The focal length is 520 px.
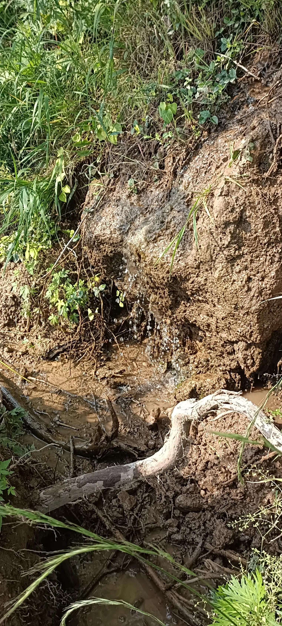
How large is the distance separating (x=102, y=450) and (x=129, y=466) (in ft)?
1.32

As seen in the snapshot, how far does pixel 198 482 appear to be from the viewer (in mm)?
2621

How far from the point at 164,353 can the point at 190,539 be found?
45.7 inches

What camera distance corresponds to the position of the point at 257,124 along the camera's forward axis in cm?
262

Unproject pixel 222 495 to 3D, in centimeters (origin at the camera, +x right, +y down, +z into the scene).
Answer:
(39, 88, 255)

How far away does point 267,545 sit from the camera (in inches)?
93.2

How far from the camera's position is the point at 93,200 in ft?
10.8

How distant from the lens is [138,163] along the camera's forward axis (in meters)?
3.12

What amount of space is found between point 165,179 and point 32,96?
1087 mm

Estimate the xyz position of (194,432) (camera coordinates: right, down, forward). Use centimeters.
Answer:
(27, 61, 267)

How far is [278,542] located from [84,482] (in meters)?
0.96

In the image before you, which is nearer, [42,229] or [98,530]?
[98,530]

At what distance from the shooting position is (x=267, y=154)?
8.54 ft

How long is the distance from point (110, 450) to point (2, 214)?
1863 mm

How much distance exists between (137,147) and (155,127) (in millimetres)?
177

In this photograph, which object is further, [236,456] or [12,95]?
[12,95]

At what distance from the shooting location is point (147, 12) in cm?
299

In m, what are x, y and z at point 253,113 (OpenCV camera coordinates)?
(0.57, -1.01, 2.67)

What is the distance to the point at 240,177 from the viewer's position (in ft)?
8.56

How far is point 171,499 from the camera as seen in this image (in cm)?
267

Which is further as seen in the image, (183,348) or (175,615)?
(183,348)
